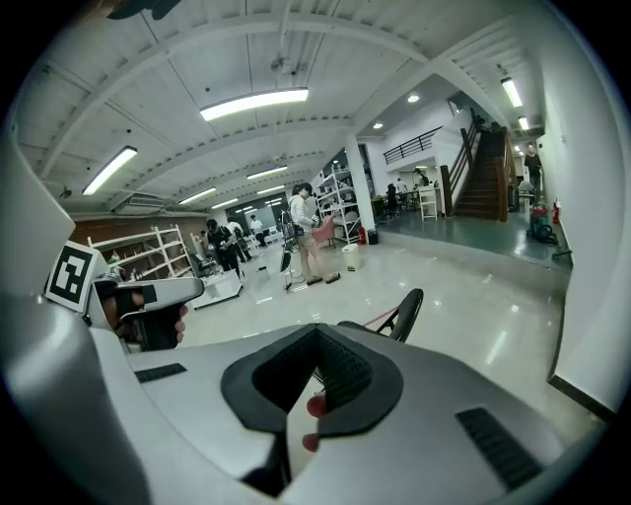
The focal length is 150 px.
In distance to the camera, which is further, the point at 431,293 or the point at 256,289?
the point at 256,289

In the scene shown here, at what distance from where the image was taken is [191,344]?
4.645 feet

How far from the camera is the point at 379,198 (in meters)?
4.81

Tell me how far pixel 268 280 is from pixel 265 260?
1513mm

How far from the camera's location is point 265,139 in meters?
2.62

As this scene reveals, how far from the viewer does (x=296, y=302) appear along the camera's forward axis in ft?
6.33

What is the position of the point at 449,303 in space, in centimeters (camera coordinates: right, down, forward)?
(129.9, 51.7, 113.6)

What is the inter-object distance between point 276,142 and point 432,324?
399.1 centimetres

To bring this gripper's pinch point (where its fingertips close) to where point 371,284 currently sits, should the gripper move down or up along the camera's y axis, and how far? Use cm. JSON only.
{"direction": "down", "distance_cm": 39.0}

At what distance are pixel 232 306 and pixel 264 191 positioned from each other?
3.55m

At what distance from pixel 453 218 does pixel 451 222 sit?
394mm

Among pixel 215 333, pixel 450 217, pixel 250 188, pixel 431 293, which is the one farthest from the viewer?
pixel 250 188

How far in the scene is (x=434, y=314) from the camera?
1.10 m

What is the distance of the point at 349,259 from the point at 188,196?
4.68 metres

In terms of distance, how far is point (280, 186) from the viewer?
4.47 m

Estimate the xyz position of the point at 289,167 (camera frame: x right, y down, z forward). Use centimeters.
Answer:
(-83.2, -259.8, 429.0)

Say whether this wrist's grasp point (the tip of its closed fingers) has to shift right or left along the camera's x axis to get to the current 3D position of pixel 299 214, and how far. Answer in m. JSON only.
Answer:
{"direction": "left", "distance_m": 0.204}

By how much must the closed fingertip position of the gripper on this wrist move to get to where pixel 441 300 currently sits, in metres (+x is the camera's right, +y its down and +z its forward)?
(1.265, 0.449, 1.104)

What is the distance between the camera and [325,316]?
1.54 m

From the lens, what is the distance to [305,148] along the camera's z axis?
354.7cm

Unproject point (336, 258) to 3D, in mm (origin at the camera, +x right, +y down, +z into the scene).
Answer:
(416, 170, 3003)

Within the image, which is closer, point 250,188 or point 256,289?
point 256,289

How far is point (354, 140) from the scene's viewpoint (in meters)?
2.81

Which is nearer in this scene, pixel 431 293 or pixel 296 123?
pixel 431 293

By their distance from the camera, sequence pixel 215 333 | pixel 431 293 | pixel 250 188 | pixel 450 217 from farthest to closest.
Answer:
pixel 250 188
pixel 450 217
pixel 215 333
pixel 431 293

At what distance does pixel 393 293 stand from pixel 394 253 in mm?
1144

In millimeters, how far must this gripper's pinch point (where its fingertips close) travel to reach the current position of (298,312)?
1769
